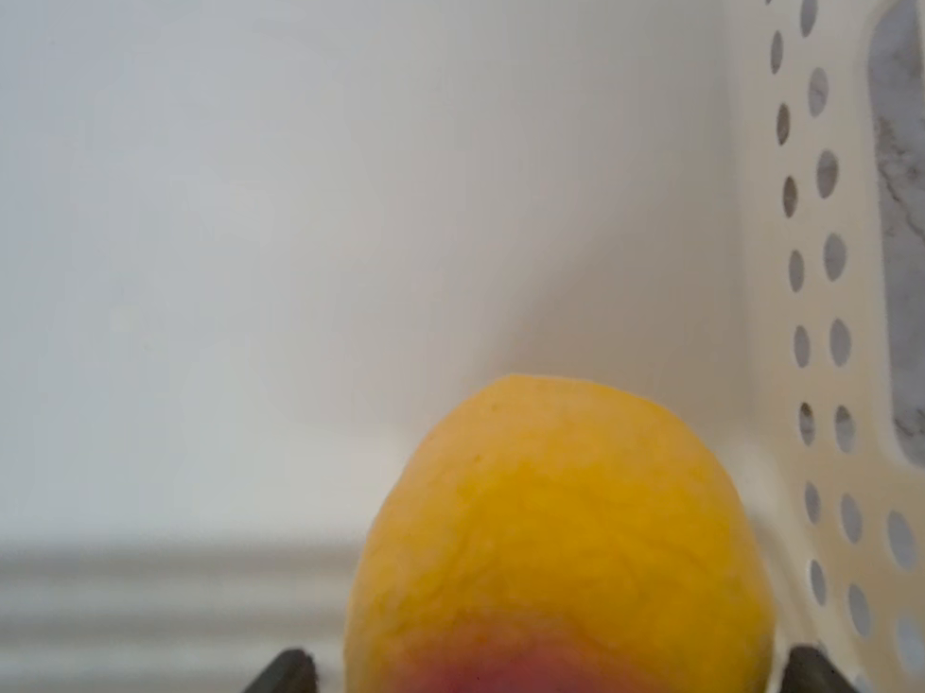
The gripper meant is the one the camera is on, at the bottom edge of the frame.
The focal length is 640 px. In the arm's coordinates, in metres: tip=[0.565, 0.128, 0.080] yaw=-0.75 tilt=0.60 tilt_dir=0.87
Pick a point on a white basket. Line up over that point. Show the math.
White basket: at (213, 101)
Where the gripper would land: (553, 683)
Error right in the picture ~ -0.085 m
Error up in the picture ~ 0.108 m
Picture right, in the arm's axes = (cos(yaw), sin(yaw)) = (cos(-0.75), sin(-0.75)) = (0.732, -0.682)
Picture up, in the arm's axes = (-sin(yaw), cos(yaw)) = (0.682, 0.732)
Move = error right * picture right + error up * picture up = -0.085 * (0.732, -0.682) + 0.108 * (0.682, 0.732) = (0.011, 0.137) m
New position = tip + move = (0.565, 0.128) + (0.011, 0.137) = (0.576, 0.265) m
Length of the move = sqrt(0.011**2 + 0.137**2) = 0.137 m
Lined up already (within 0.02 m)? 0.137 >= 0.02, so no
